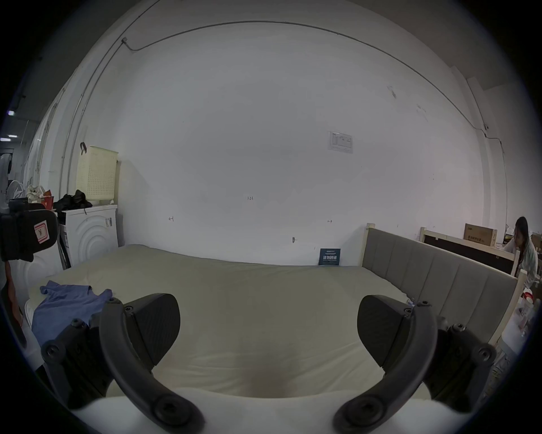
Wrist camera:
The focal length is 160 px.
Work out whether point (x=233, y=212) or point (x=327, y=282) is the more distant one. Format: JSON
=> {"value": "point (x=233, y=212)"}
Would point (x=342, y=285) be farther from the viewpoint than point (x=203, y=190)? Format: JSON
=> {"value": false}
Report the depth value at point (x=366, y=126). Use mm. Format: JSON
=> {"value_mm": 1101}
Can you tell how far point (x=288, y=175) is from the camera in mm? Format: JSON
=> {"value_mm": 1132}
